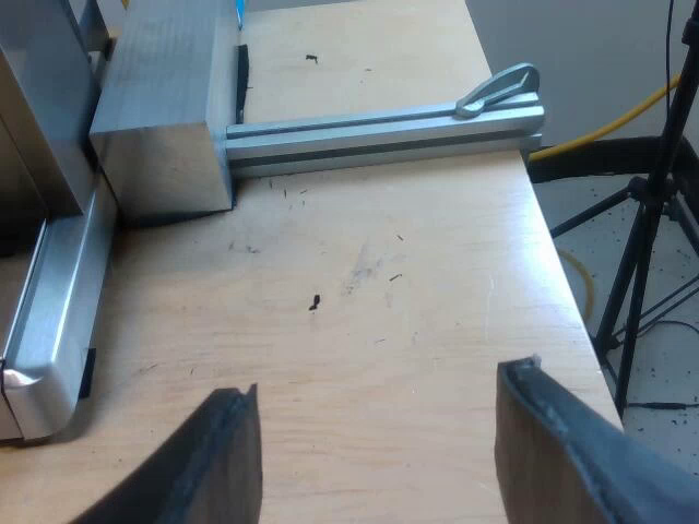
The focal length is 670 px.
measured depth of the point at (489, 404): 37.4 centimetres.
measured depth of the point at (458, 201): 48.8 centimetres.
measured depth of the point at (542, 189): 164.8 centimetres.
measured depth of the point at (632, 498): 7.8 centimetres.
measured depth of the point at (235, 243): 47.3 centimetres.
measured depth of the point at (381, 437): 36.5 centimetres.
